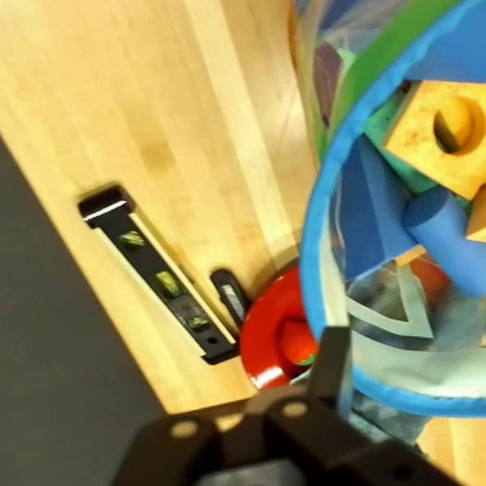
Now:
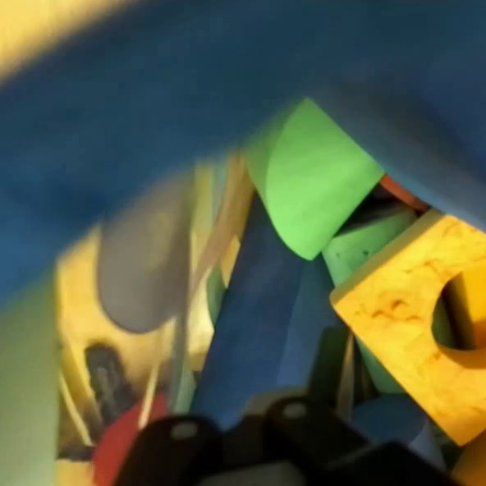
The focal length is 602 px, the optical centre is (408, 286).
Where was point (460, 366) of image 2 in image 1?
[455, 156]
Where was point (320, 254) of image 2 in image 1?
[364, 131]
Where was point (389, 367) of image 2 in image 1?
[421, 170]
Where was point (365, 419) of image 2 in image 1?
[419, 205]
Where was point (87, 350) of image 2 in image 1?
[211, 278]
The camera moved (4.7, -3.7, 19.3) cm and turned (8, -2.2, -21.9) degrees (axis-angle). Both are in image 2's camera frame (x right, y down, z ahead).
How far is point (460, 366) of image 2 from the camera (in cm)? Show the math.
Same point in image 1: (455, 156)
Lens distortion: small
Corrected for the turn = (455, 156) rotated by (-8, 2.2, 21.9) degrees = (506, 270)
Parallax in y = 270 - 366 = -96 px
Pixels from centre = 270 - 286 = -16 px
Depth = (focal length * move down - pixels from centre * move ahead) / parallax = (602 * (-3.7) - (-16) * 19.3) / (-96) = (-2227.4 - (-308.8)) / (-96) = -1918.6 / (-96) = 20.0 cm
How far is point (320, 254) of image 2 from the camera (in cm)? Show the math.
Same point in image 1: (364, 131)
Lens distortion: small
Corrected for the turn = (364, 131) rotated by (-8, 2.2, 21.9) degrees = (431, 215)
Parallax in x = 431 - 320 = 111 px
Pixels from centre = 431 - 408 = 23 px
Depth = (focal length * move right - pixels from centre * move ahead) / parallax = (602 * 4.7 - 23 * 19.3) / 111 = (2829.4 - 443.9) / 111 = 2385.5 / 111 = 21.5 cm
